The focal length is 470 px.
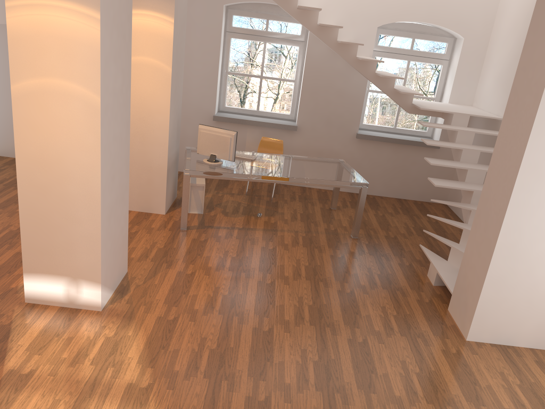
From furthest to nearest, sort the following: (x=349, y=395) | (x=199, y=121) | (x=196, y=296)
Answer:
(x=199, y=121)
(x=196, y=296)
(x=349, y=395)

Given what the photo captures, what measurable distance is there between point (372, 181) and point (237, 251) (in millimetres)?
3372

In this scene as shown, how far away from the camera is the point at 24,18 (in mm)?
3155

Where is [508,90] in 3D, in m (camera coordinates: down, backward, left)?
(-1.51, -6.26, -3.13)

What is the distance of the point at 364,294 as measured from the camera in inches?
185

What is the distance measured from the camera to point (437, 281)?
5.06 m

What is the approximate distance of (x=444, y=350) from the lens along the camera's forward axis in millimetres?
3990

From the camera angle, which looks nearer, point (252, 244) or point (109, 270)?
point (109, 270)

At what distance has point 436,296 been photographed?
4.85 m

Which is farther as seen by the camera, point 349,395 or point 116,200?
point 116,200

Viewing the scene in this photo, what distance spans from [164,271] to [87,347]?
1275 mm

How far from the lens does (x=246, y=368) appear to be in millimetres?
3471

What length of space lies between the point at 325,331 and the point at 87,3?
307 centimetres

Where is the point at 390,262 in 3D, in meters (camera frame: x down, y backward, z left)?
(0.68, -5.48, -1.38)

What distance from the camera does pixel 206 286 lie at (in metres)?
4.50

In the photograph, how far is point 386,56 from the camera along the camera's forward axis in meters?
7.44

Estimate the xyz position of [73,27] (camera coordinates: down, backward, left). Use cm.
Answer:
(-118, -317, 134)

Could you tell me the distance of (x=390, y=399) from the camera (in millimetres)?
3355

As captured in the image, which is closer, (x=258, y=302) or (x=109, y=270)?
(x=109, y=270)

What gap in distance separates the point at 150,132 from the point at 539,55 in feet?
13.4

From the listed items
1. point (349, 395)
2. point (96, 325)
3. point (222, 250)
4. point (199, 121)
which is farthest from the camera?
point (199, 121)

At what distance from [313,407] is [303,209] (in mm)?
3860

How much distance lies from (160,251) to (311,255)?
1677 millimetres
